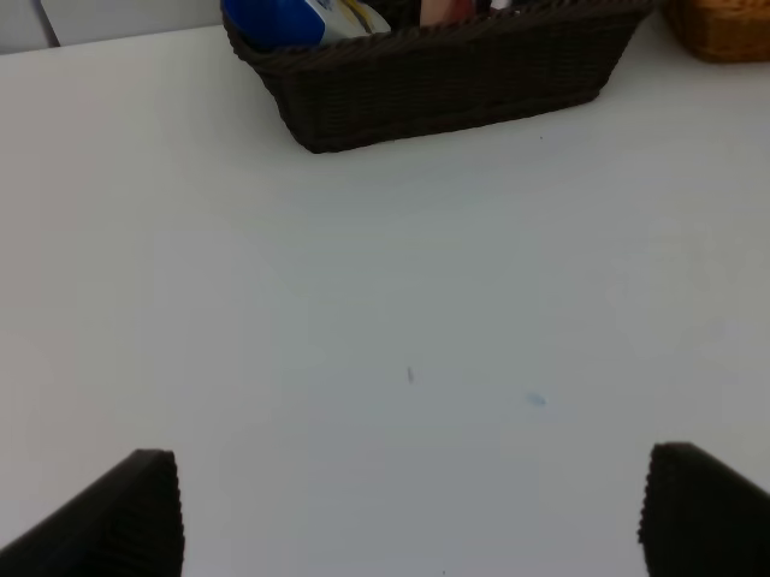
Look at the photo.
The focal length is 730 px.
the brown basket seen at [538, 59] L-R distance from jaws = Right: 4 inches
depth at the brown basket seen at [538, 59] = 20 inches
